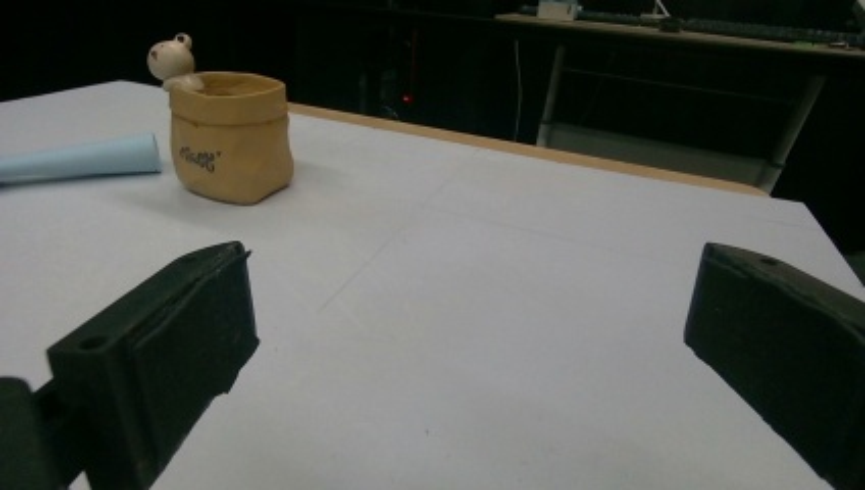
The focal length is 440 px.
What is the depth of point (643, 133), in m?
1.612
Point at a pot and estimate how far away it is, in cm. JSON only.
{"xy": [231, 133], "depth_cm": 28.9}
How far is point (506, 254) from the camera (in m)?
0.281
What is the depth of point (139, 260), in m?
0.252
